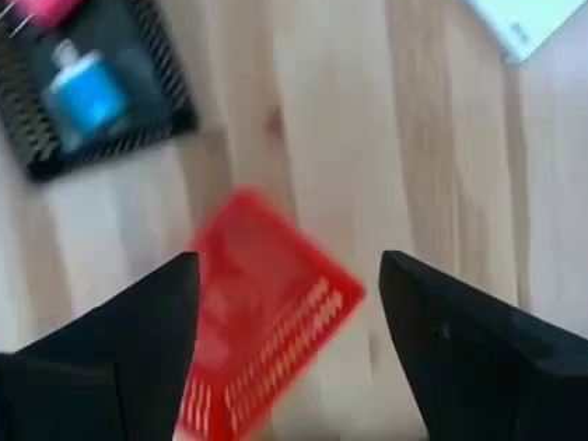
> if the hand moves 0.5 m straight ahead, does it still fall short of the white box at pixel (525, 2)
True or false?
false
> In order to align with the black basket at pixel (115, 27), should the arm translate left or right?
From the hand's current position, the black basket at pixel (115, 27) is to the left.
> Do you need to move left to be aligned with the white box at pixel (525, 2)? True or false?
false
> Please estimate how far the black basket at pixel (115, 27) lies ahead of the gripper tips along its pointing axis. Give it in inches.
Looking down the gripper's axis, the fingertips are behind the black basket at pixel (115, 27) by 9.5 in.
